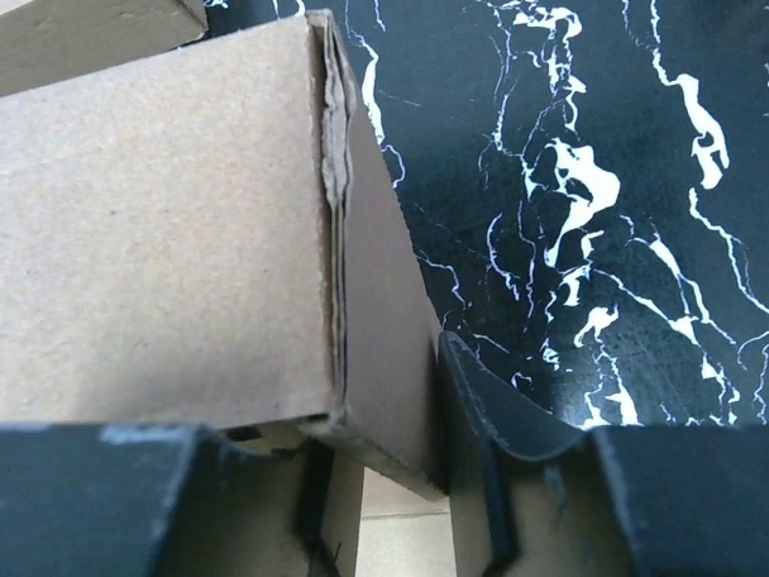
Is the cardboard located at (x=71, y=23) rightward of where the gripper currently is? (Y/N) N
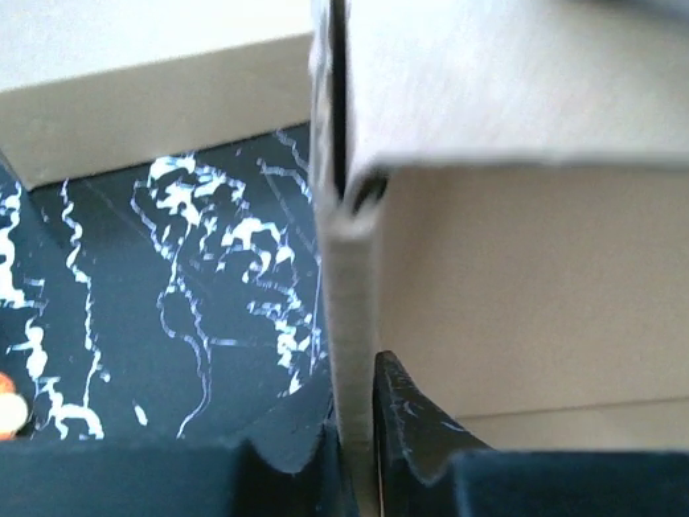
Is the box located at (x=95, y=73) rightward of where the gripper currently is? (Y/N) N
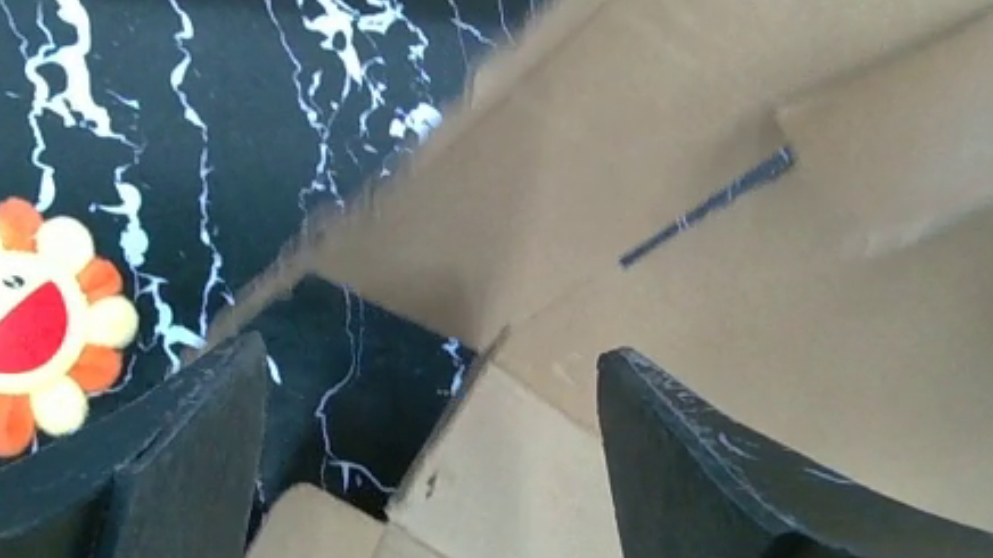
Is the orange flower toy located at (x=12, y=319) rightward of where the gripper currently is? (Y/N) N
